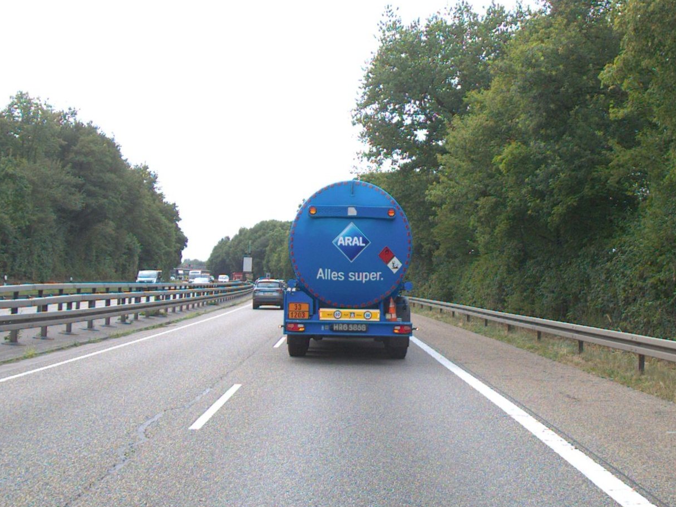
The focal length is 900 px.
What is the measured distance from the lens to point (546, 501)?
6.34 m

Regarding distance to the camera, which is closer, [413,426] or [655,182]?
[413,426]

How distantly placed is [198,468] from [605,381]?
9318 millimetres

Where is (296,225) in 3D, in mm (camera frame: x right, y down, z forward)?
(-769, -490, 16860)

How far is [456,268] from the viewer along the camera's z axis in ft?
199

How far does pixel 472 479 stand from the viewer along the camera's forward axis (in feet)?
22.6

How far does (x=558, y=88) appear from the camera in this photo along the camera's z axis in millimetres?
29284

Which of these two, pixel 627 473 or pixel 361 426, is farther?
pixel 361 426

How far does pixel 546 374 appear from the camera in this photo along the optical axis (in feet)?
52.6

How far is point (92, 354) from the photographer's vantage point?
65.1ft

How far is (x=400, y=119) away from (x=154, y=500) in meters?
50.2

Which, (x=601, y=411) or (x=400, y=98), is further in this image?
(x=400, y=98)

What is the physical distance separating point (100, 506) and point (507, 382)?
9.37m

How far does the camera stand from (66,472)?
7.14 meters

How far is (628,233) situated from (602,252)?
2.00m

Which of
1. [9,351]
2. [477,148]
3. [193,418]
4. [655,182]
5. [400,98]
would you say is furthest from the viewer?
[400,98]

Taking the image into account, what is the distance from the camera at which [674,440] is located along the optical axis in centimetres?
881

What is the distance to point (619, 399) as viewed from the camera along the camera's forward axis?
12207 mm

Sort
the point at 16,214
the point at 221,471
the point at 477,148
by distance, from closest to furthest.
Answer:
the point at 221,471
the point at 477,148
the point at 16,214

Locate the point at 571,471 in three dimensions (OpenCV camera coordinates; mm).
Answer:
(1925, 1711, 7316)

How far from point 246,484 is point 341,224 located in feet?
33.3

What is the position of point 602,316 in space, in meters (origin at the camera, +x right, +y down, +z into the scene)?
(8.36, 1.88, 28.19)

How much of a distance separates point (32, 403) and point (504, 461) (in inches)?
250
